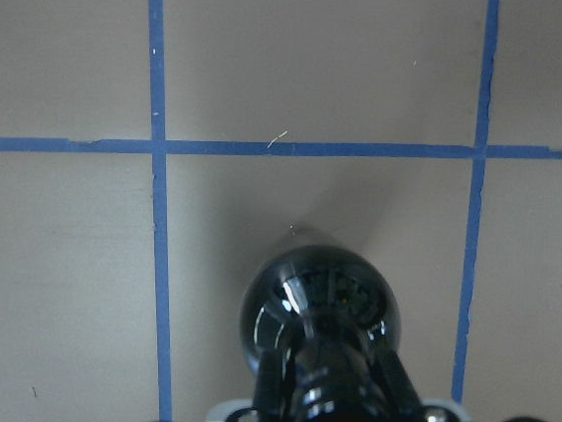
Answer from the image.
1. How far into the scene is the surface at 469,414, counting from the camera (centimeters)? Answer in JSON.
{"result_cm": 38}
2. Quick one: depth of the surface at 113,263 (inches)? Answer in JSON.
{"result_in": 14}
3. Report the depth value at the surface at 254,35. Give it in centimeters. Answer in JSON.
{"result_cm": 33}
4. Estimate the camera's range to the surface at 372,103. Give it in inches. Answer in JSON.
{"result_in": 13}
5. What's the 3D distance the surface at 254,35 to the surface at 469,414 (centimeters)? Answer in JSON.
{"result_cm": 35}
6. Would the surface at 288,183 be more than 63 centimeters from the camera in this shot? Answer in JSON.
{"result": false}
